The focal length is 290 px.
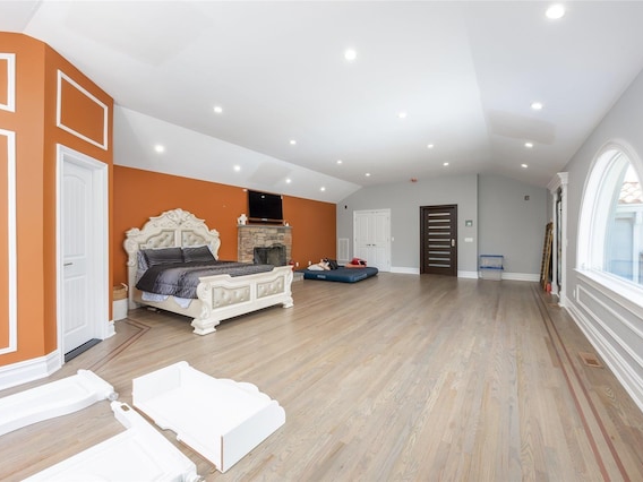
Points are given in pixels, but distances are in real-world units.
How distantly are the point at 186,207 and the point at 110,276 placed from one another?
246 cm

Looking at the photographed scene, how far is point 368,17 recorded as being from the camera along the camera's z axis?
2.06 m

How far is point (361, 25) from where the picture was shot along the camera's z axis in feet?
7.04

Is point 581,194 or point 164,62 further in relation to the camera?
point 581,194

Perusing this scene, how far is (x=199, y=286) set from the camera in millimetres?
3599

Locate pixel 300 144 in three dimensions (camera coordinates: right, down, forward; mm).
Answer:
(-365, -1735, 5160)

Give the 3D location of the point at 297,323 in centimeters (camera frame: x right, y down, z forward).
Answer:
(-32, 112, 392)

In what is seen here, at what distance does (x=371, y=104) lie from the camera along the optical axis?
3.54 meters

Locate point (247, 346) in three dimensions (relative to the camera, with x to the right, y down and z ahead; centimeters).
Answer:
(-79, 114, 311)

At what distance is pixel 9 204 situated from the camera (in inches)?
92.7

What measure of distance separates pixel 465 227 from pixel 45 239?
8.22 m

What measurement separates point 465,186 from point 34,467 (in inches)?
342

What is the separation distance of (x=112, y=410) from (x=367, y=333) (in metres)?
2.48

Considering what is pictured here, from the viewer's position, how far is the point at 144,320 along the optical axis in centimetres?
411

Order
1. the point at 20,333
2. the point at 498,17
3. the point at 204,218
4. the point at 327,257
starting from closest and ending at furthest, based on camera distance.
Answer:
the point at 498,17, the point at 20,333, the point at 204,218, the point at 327,257

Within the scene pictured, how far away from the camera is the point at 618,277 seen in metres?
2.99

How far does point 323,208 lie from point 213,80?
6.52 meters

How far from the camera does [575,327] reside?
3581 millimetres

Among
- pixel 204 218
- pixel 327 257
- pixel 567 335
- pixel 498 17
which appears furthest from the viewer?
pixel 327 257

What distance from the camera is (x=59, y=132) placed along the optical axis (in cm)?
267

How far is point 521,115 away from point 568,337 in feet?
8.70

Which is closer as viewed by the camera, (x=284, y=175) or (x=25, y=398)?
(x=25, y=398)
